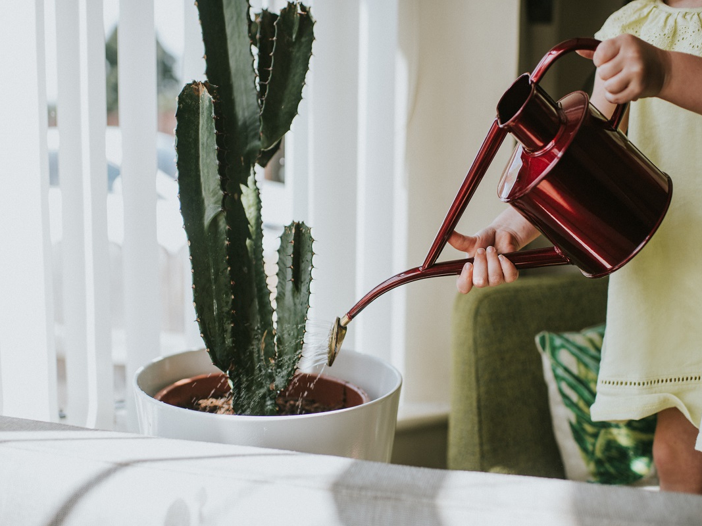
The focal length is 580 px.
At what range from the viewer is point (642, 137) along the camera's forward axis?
2.53 ft

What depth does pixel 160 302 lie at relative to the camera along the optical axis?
1.06 metres

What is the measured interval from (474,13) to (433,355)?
0.82 meters

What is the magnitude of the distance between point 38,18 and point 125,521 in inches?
30.0

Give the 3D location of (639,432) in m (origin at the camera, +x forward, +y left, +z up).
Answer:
(1.08, -0.54, -0.32)

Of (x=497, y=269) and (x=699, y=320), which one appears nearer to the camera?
(x=497, y=269)

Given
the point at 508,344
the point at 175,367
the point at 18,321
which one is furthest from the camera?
the point at 508,344

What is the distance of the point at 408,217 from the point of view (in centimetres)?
135

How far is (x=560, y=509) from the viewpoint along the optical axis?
351 millimetres

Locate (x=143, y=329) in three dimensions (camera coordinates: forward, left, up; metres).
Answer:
(1.04, 0.37, -0.12)

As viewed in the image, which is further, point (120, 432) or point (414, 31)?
point (414, 31)

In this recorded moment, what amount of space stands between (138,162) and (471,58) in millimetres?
795

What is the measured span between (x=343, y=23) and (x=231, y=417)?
0.91 m

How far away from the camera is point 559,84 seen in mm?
1625

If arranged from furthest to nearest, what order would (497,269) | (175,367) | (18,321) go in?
(18,321), (175,367), (497,269)

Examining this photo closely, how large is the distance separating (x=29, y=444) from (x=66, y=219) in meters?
0.58

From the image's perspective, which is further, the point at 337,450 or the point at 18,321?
the point at 18,321

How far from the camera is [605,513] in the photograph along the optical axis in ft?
1.13

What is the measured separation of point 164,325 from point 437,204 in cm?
113

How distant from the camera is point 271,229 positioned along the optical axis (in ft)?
4.56

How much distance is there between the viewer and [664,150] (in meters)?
0.75

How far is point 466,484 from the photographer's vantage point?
38 centimetres

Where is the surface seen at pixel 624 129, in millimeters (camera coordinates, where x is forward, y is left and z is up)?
(818, -385, 189)
